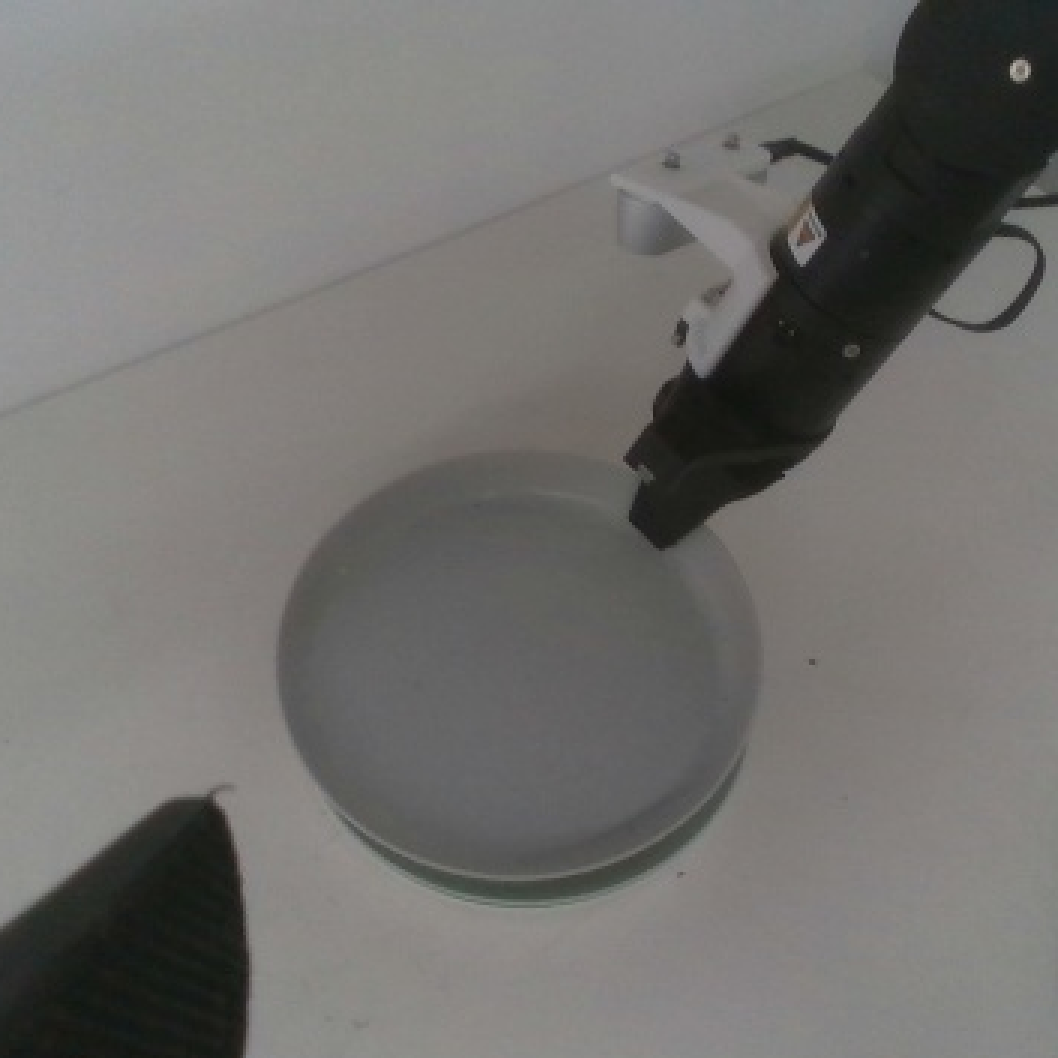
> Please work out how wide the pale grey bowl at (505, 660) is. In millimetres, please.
Best guess: 197 mm.
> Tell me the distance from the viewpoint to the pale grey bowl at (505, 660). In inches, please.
Depth: 22.6 in.
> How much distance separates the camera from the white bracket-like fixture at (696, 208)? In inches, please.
Roughly 18.4 in from the viewpoint.
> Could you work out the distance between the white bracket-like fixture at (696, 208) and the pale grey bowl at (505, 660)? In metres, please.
0.211 m
